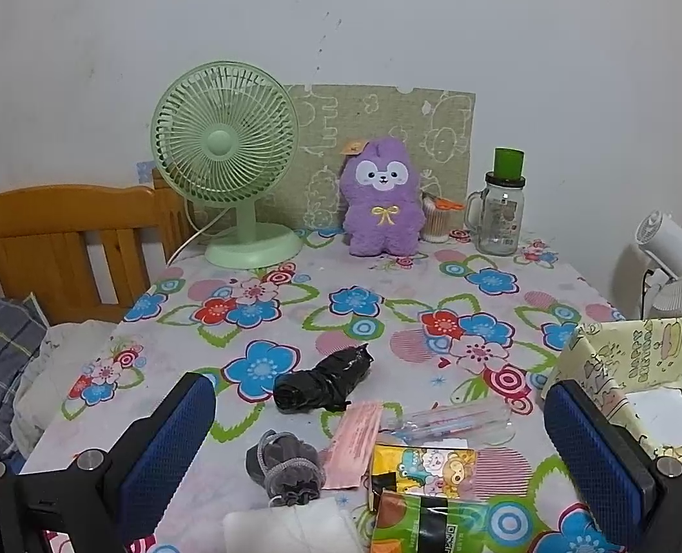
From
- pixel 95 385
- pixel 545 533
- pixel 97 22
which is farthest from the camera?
pixel 97 22

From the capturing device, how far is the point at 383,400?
37.1 cm

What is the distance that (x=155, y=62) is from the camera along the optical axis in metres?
0.645

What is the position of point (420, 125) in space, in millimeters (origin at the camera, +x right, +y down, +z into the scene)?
(150, -290, 714)

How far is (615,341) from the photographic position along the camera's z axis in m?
0.295

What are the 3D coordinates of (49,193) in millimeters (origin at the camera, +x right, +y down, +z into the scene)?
(-678, -181, 718)

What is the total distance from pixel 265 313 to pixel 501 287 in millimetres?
347

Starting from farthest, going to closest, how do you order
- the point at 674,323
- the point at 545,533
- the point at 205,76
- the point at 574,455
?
the point at 205,76 > the point at 674,323 > the point at 545,533 > the point at 574,455

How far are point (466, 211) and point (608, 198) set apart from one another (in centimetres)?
36.9

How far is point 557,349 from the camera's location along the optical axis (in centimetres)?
42.2

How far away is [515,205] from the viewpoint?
2.082ft

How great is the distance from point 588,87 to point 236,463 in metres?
0.900

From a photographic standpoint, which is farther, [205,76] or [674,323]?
[205,76]

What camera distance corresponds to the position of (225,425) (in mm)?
341

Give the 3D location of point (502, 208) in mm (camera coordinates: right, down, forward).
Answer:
(278, -118, 640)

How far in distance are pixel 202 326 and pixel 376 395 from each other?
0.240 metres

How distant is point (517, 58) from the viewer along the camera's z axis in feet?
2.104

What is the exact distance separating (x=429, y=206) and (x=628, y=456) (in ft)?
2.200

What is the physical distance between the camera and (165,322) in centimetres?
48.9

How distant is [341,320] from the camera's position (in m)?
0.499

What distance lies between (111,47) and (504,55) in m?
0.804

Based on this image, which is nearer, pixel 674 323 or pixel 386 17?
pixel 674 323

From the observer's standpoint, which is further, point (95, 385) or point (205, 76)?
point (205, 76)
